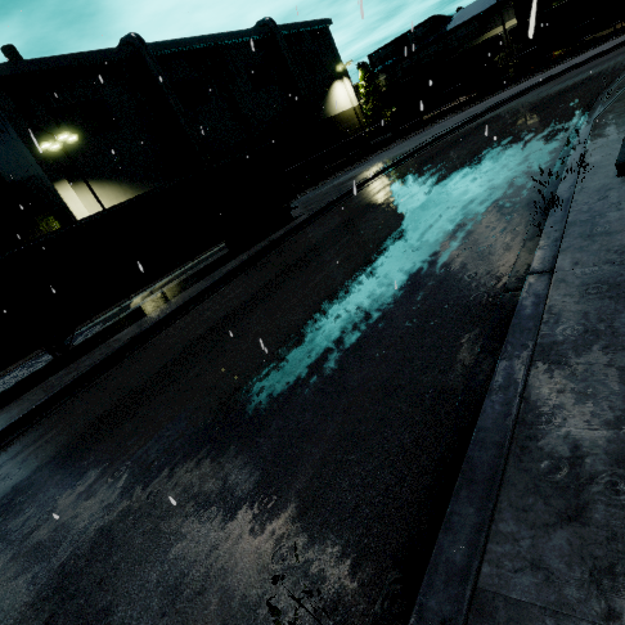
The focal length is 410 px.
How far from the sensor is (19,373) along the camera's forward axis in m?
18.1

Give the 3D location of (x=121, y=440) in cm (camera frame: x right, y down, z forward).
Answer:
(-328, 223, 751)

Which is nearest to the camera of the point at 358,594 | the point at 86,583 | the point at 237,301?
the point at 358,594

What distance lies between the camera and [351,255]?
11.2 metres

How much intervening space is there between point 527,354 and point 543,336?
35 cm

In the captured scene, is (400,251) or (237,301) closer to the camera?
(400,251)

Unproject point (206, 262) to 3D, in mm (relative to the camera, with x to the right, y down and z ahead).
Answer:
(-5080, -2412, 20647)

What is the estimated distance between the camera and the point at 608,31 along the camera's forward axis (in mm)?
40888

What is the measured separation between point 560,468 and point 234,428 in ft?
14.3

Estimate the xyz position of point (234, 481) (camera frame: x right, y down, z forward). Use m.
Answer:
(-0.90, 2.00, 4.96)

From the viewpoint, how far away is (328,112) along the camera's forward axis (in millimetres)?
53309

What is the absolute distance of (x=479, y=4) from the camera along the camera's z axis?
4997 cm

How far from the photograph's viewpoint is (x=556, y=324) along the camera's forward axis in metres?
4.21

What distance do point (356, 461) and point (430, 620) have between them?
1.91 meters

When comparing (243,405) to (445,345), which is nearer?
(445,345)

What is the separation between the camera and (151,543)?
472 cm

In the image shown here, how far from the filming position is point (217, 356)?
8990 mm

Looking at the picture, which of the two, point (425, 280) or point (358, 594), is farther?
point (425, 280)

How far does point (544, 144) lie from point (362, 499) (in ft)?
43.0

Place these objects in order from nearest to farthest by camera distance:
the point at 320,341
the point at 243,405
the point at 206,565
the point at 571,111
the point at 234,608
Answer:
the point at 234,608 → the point at 206,565 → the point at 243,405 → the point at 320,341 → the point at 571,111

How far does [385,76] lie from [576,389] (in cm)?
6213

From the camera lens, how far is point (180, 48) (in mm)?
38657

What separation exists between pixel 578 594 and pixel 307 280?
926 centimetres
